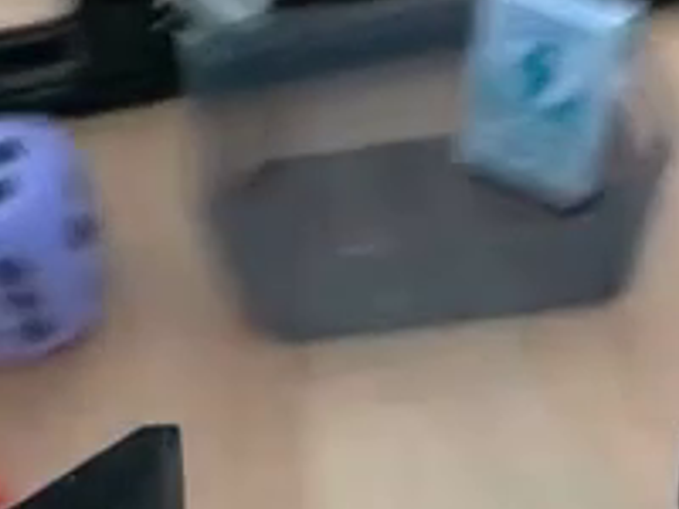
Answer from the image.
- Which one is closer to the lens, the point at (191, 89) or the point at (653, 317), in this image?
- The point at (653, 317)
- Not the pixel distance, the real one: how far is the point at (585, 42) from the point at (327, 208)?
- 14.4 cm
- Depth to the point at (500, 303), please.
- 47.1 cm
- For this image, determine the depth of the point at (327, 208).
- 53.2 cm
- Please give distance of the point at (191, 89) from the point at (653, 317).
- 27.9 cm
